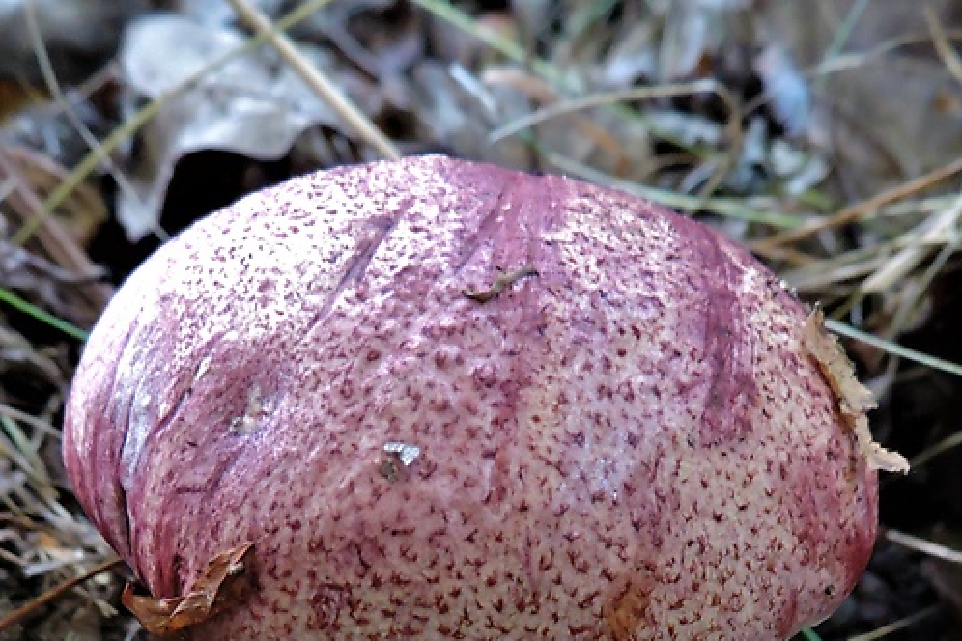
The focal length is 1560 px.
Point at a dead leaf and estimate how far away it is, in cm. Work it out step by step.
Pixel: (205, 105)
Edge pixels: (120, 182), (321, 60)
Apparent size = sqrt((321 - 120)**2 + (182 - 60)**2) = 235 px
Actual size ~ 3.8 cm
Distance from the camera = focal length * actual size / apparent size = 1560 * 3.8 / 235 = 25.2 cm
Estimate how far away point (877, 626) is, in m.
0.219
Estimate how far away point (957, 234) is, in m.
0.229
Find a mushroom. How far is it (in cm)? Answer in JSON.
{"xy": [464, 522], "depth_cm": 13.5}
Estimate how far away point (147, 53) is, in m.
0.278
